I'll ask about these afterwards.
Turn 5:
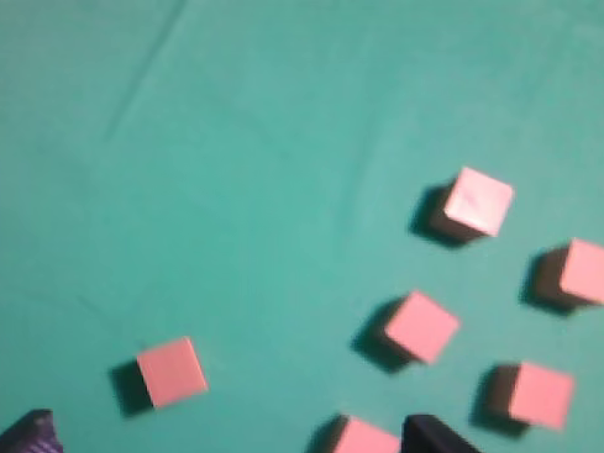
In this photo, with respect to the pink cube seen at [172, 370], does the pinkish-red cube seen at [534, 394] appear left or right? right
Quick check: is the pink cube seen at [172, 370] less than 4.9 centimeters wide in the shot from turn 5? yes
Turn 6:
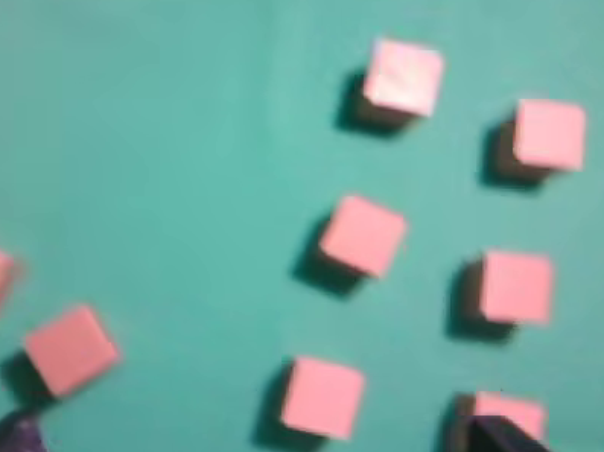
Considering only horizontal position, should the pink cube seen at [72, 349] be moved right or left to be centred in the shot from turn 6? right
